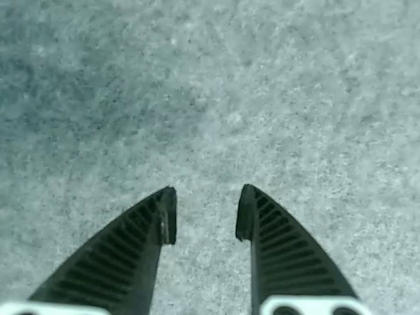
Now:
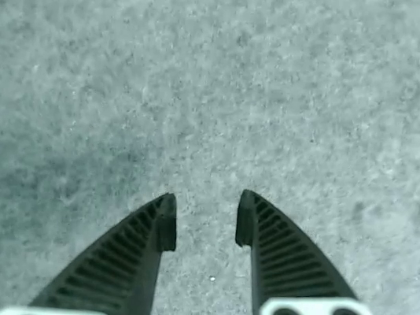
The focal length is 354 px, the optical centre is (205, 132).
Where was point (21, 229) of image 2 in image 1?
[175, 147]
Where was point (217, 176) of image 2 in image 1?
[383, 173]
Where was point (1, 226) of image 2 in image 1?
[156, 137]
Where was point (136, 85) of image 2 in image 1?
[343, 46]
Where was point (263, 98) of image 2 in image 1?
out of view
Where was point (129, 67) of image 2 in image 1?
[344, 24]
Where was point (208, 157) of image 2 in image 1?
[383, 150]
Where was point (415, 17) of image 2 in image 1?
out of view
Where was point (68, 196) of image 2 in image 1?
[231, 133]
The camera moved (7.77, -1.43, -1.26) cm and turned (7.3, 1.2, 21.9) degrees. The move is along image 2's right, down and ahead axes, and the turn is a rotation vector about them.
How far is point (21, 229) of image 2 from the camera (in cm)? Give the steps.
In image 1: (175, 147)
Lens distortion: small
With the camera's turn undone = (175, 147) rotated by (-7.3, -1.2, -21.9) degrees = (184, 203)
Shift in x = 184 - 21 = 163 px
Pixels from centre = 184 - 205 = -21 px
Depth = (focal length * move right - pixels from centre * move ahead) / shift = (354 * 7.77 - (-21) * (-1.26)) / 163 = (2750.58 - 26.46) / 163 = 2724.12 / 163 = 16.7 cm
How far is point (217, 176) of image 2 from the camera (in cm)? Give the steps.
In image 1: (383, 173)
Lens distortion: small
With the camera's turn undone = (383, 173) rotated by (-7.3, -1.2, -21.9) degrees = (387, 149)
Shift in x = 387 - 217 = 170 px
Pixels from centre = 387 - 205 = 182 px
Depth = (focal length * move right - pixels from centre * move ahead) / shift = (354 * 7.77 - 182 * (-1.26)) / 170 = (2750.58 - (-229.32)) / 170 = 2979.9 / 170 = 17.5 cm
